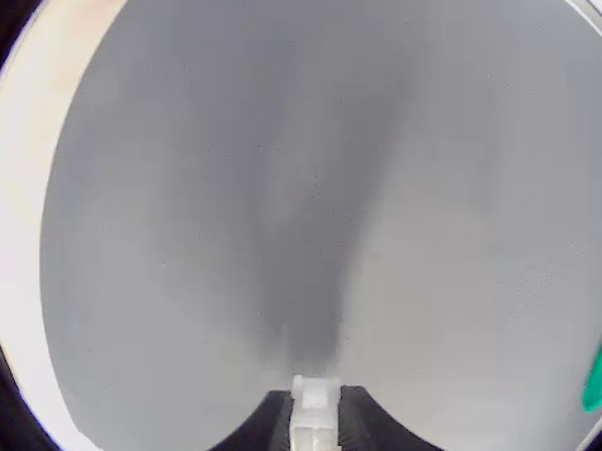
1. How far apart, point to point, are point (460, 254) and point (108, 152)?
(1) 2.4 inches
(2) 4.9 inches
(2)
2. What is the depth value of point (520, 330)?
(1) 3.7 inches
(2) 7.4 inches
(1)
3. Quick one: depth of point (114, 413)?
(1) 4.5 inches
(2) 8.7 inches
(1)
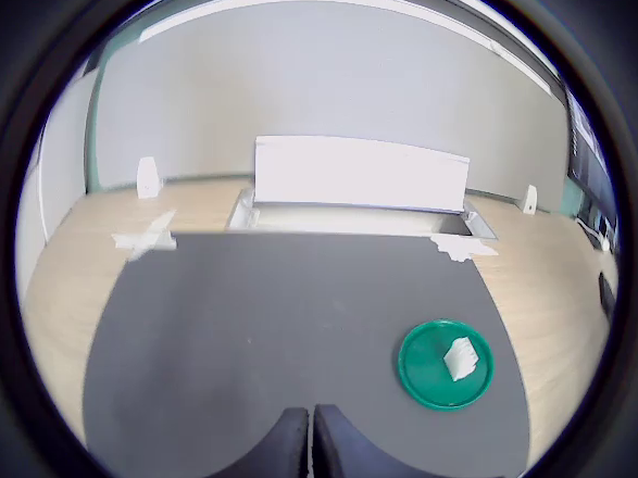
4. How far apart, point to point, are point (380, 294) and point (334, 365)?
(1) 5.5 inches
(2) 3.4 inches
(2)
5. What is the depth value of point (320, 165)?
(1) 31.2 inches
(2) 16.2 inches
(2)
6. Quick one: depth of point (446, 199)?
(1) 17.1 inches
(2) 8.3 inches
(1)
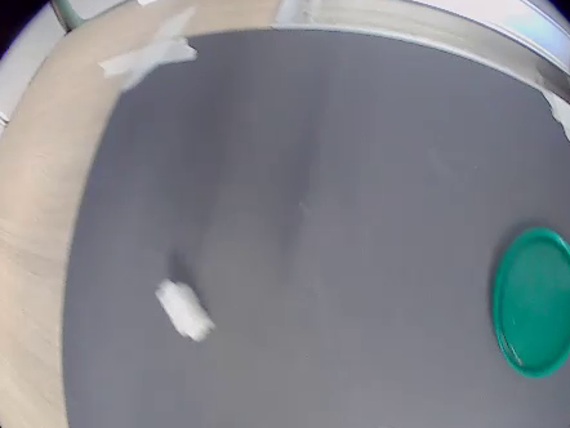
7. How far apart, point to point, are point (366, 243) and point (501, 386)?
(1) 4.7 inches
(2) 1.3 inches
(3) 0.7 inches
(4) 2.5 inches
(1)
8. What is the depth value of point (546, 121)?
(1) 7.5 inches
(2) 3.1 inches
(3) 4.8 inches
(1)
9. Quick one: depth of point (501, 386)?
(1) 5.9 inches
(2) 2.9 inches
(1)
